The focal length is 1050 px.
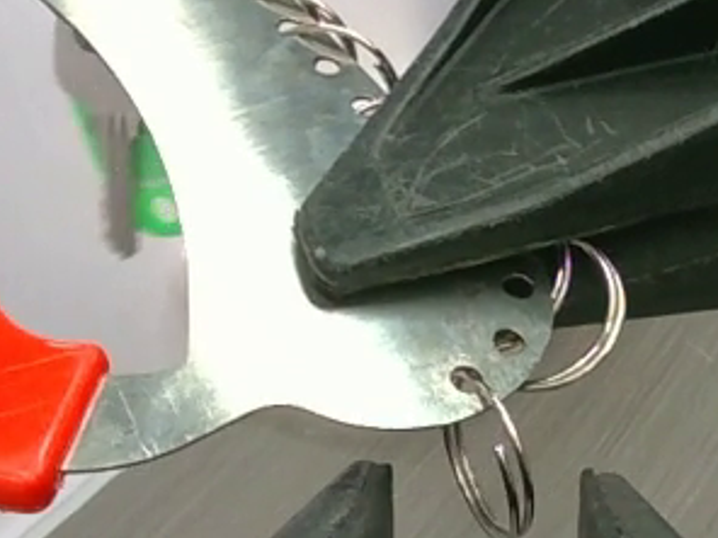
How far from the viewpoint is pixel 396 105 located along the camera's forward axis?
146 millimetres

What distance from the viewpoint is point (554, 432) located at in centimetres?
66.2

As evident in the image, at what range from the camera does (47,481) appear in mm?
112

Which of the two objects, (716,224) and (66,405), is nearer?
(66,405)

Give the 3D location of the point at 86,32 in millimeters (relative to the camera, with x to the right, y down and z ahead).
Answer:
(-39, -34, 163)

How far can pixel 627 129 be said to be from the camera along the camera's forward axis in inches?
5.51

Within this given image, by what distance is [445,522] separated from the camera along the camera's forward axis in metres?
0.62

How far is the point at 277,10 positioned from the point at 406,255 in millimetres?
53

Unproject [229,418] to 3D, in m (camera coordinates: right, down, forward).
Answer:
(-0.015, 0.017, 0.123)

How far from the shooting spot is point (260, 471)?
712mm

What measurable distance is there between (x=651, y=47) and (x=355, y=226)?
1.96 inches

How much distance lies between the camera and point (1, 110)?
0.69 metres

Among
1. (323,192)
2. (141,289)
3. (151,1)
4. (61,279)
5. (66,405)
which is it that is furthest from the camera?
(141,289)

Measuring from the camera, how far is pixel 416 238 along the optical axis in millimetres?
132

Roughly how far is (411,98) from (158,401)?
0.05 meters

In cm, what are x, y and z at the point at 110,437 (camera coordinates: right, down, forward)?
(-2.7, 1.9, 11.8)

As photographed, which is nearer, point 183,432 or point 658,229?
point 183,432

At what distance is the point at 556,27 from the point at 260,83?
4.3 cm

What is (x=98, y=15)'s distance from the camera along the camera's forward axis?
16.5cm

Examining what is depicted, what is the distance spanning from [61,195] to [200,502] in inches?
8.75

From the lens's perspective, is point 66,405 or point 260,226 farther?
point 260,226

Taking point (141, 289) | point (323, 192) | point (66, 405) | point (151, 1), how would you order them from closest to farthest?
point (66, 405)
point (323, 192)
point (151, 1)
point (141, 289)

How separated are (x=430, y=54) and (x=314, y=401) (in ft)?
0.17
